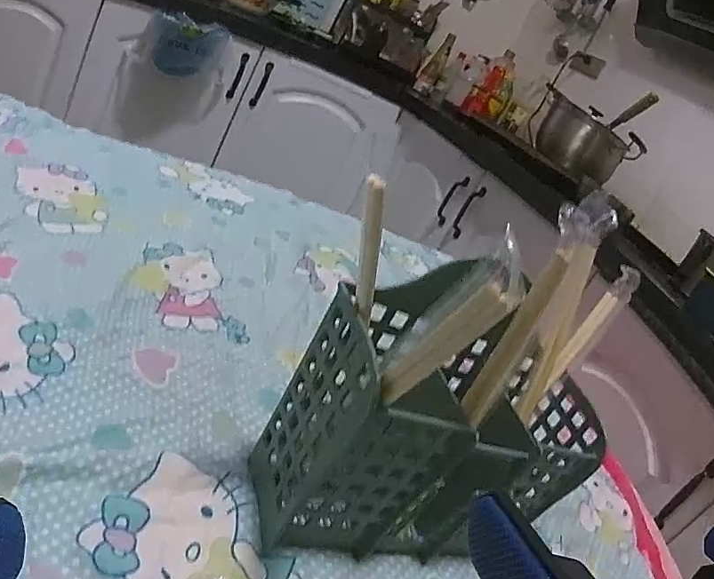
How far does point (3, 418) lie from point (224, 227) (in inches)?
13.21

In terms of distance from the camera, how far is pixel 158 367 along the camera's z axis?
0.322 meters

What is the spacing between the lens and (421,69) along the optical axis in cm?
183.0

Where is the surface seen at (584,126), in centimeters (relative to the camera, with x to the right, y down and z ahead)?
(56.2, -39.8, 121.0)

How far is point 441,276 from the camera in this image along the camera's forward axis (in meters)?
0.283

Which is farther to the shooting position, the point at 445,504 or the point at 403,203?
the point at 403,203

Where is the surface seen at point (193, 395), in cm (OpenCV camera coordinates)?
(-9.9, 6.4, 31.9)

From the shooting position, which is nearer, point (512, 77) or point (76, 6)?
point (76, 6)

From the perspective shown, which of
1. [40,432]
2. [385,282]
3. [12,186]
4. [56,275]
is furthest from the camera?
[385,282]

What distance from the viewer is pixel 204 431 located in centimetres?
30.0

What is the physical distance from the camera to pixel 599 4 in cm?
160.4

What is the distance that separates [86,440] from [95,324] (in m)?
0.098

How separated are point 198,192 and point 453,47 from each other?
1.630 metres

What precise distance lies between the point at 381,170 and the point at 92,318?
49.13 inches

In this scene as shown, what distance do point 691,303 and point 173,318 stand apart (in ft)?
2.665

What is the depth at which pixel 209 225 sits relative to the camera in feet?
1.712

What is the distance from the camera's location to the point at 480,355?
1.048ft

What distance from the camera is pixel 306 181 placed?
150.1 cm

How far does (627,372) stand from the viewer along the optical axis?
72.4 cm

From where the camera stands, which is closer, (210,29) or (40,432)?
(40,432)

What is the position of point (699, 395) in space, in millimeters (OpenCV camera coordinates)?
(459, 118, 611)

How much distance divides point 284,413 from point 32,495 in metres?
0.135

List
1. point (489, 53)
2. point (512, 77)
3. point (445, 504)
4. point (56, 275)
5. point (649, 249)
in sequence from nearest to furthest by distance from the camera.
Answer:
point (445, 504) < point (56, 275) < point (649, 249) < point (512, 77) < point (489, 53)
